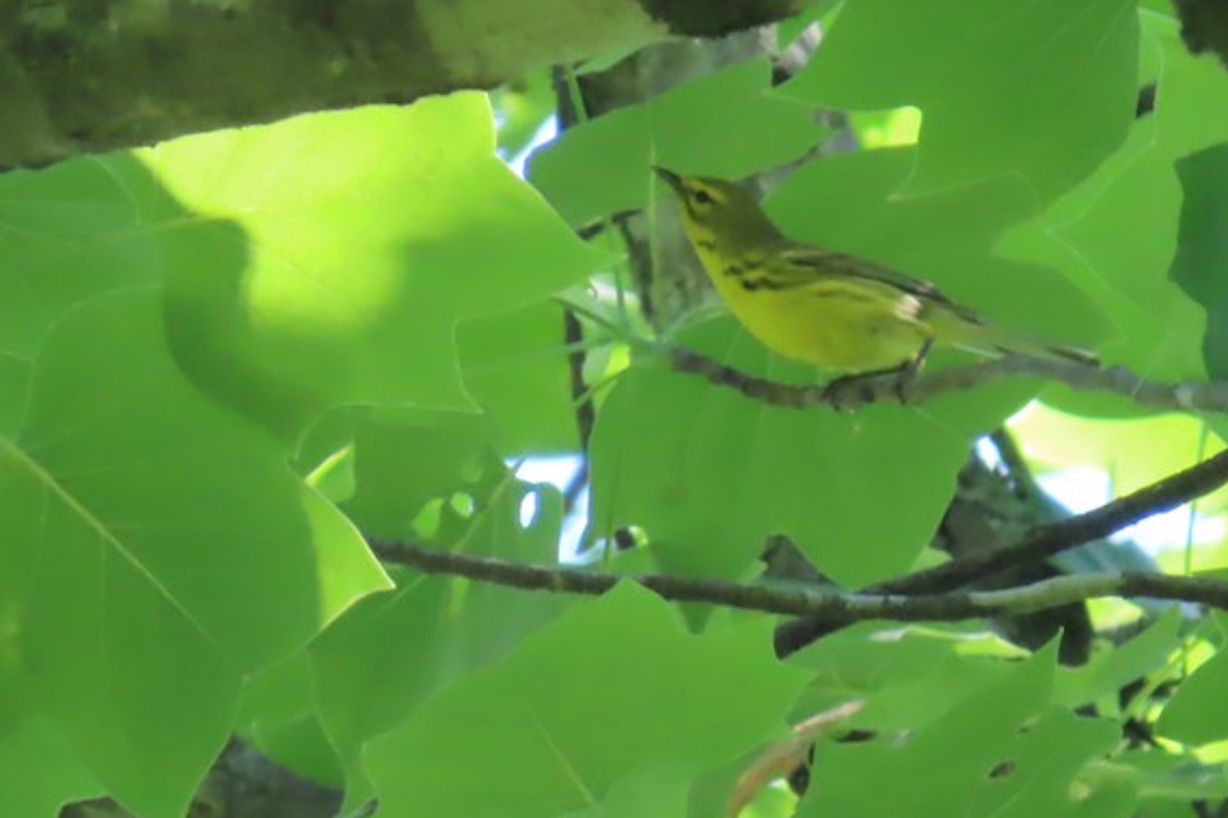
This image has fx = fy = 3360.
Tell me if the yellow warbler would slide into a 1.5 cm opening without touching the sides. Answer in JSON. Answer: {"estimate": false}
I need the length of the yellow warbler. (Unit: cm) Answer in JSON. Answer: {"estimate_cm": 13.6}
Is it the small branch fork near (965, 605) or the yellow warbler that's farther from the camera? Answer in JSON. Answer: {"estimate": "yellow warbler"}
